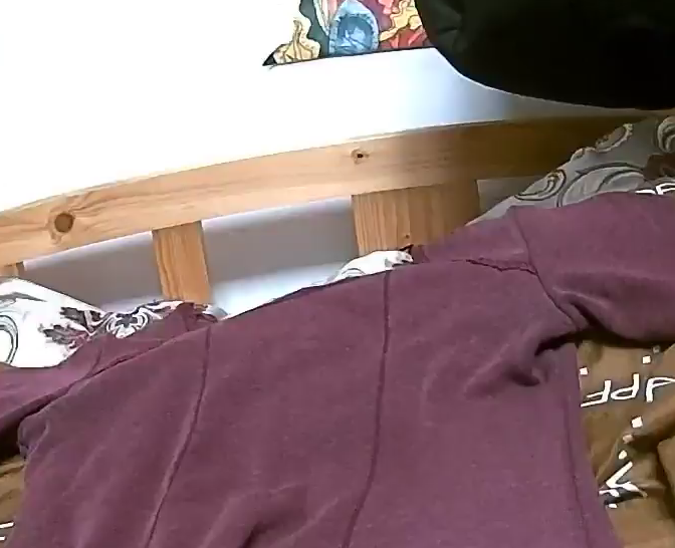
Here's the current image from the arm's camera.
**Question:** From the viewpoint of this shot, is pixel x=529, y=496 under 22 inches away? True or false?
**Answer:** true

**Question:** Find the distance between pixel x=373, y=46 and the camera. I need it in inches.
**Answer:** It's 29.4 inches away.

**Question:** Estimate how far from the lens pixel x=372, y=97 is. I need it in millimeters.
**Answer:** Estimated at 754 millimeters.

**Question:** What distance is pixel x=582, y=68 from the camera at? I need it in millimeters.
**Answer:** The camera is 471 millimeters from pixel x=582, y=68.

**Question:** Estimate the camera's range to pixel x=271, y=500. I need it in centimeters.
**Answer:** 37.8 centimeters, roughly.

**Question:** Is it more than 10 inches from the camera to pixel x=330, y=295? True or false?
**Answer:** true

